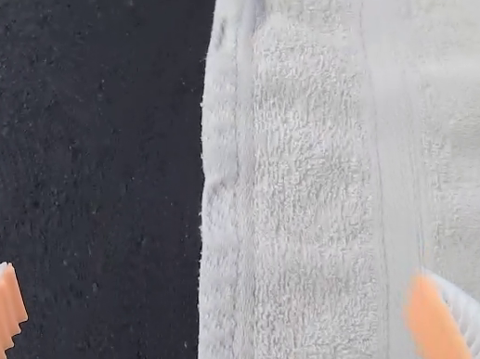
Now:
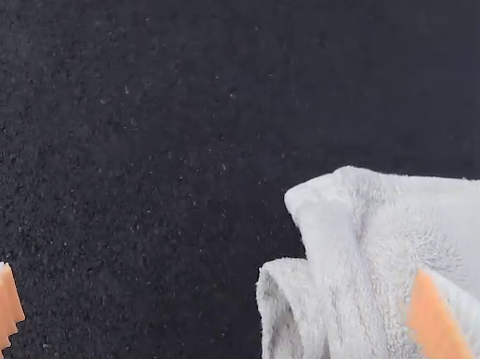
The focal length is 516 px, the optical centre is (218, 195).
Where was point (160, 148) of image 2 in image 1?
[120, 318]
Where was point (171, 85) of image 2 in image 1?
[135, 245]
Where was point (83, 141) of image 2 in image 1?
[46, 304]
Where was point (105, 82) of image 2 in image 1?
[67, 237]
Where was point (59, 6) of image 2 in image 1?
[24, 136]
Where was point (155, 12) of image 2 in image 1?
[123, 147]
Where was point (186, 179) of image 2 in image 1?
[144, 351]
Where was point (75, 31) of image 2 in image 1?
[39, 170]
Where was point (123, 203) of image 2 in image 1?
out of view
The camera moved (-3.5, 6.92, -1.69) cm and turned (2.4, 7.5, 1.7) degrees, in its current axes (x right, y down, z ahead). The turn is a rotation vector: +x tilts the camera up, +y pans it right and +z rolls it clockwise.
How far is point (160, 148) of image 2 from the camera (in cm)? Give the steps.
Same point in image 1: (120, 318)
Lens distortion: too large to triangulate
Depth ≈ 18.5 cm
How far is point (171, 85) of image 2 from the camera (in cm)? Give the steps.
Same point in image 1: (135, 245)
Lens distortion: small
With the camera's turn undone = (135, 245) rotated by (-2.4, -7.5, -1.7) degrees = (65, 272)
Parallax in y = 272 - 85 = 187 px
Pixels from centre = 272 - 195 = 77 px
Depth = (focal length × move down - pixels from centre × move ahead) / parallax = (516 × 6.92 - 77 × (-1.69)) / 187 = (3570.72 - (-130.13)) / 187 = 3700.85 / 187 = 19.8 cm
